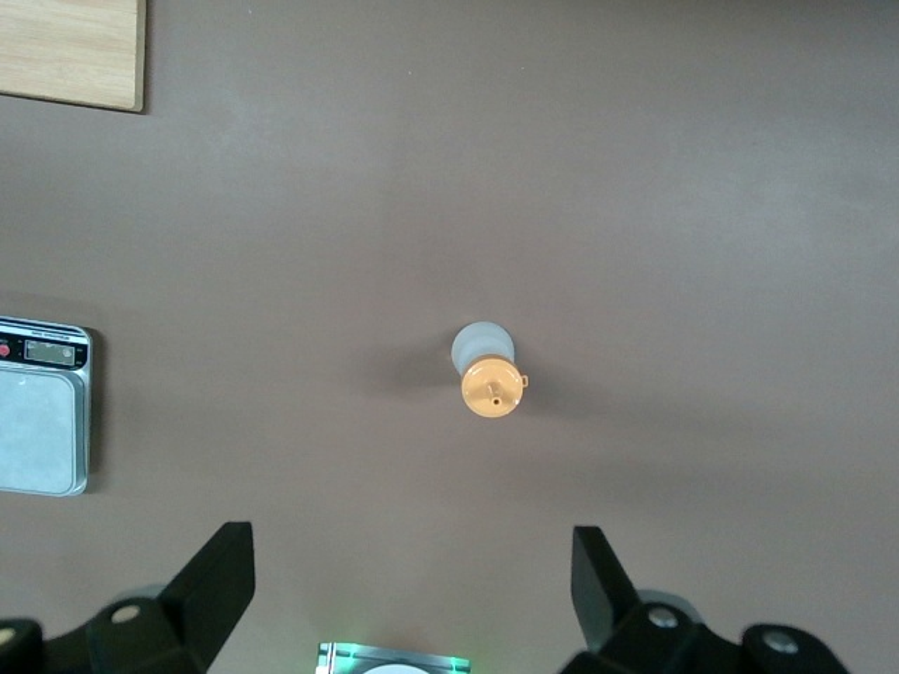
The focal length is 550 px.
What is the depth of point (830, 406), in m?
0.64
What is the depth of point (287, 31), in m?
0.56
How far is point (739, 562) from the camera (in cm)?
67.5
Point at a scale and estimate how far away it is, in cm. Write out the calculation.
Location: (45, 357)
Endpoints: (46, 323), (46, 494)
Size in pixels = 494 - 323 = 171 px
Physical size ≈ 19.6 cm
Distance = focal length × physical size / size in pixels = 550 × 19.6 / 171 = 63.0 cm
